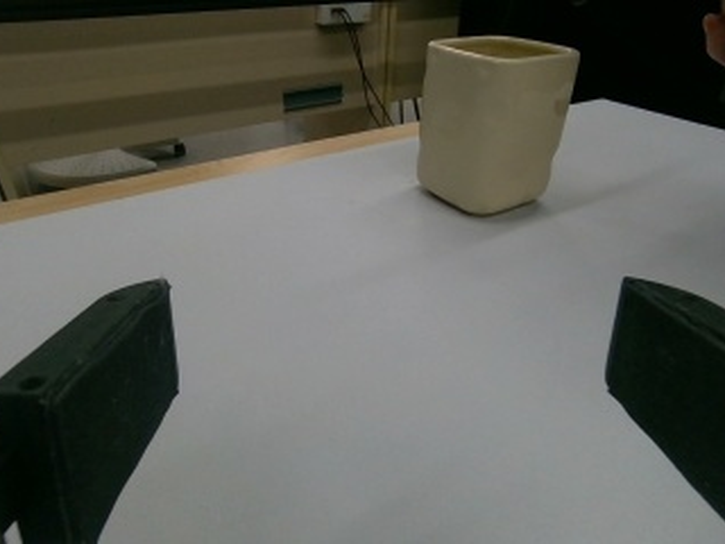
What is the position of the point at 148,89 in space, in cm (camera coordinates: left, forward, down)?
(57.3, 128.2, -48.8)

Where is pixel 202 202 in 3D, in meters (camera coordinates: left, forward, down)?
(0.122, 0.369, -0.053)

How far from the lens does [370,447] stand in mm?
192

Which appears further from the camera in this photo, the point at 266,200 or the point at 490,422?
the point at 266,200

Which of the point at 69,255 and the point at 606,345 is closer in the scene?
the point at 606,345

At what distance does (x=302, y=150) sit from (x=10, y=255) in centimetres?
29.2

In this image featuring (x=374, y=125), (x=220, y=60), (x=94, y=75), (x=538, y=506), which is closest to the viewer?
(x=538, y=506)

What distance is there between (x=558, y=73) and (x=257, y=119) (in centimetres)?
131.0

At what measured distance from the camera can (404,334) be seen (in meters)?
0.250

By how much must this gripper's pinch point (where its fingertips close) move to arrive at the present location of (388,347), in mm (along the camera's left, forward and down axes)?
(-8, 127, 29)

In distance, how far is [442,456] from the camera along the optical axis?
0.625 feet

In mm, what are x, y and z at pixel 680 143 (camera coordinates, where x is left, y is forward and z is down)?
(-320, 509, -129)

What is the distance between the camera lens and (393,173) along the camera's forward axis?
16.78 inches

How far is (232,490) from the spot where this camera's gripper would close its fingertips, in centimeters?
10.6

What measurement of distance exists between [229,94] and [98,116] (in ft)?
1.192

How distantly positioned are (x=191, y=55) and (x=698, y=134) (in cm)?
120.0

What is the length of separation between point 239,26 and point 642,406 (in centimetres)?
147.0

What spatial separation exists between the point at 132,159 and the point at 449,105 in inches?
67.06

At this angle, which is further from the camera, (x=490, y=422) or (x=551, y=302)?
(x=551, y=302)

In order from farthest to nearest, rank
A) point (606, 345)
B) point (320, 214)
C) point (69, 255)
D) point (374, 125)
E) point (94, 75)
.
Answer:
point (374, 125) → point (94, 75) → point (320, 214) → point (69, 255) → point (606, 345)

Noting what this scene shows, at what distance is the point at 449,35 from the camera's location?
166.8 centimetres

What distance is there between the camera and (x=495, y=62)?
29.6cm

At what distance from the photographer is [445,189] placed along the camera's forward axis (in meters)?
0.366

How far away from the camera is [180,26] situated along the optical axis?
124.3 cm

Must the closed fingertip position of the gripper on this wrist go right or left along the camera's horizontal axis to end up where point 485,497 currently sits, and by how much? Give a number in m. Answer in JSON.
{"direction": "right", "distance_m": 0.040}

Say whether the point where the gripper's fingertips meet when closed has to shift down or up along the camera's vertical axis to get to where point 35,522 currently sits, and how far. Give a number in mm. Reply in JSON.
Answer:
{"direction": "down", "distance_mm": 24}

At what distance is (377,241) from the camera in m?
0.328
